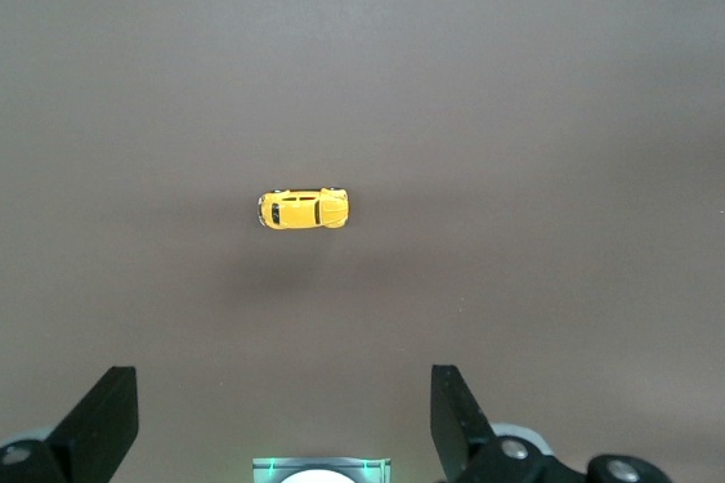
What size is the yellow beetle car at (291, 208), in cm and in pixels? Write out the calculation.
Physical span ≈ 10.7 cm
Endpoints: (259, 210), (348, 206)
Span in the image = √((348 - 259)² + (210 - 206)²) = 89 px
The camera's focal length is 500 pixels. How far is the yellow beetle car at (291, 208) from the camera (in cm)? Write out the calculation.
Distance = focal length · physical span / span in the image = 500 · 10.7 / 89 = 60.1 cm
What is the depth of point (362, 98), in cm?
59.7
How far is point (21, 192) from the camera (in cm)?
62.5
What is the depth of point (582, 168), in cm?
61.3
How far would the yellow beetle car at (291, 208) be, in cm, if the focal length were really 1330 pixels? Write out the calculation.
Distance = focal length · physical span / span in the image = 1330 · 10.7 / 89 = 159.9 cm
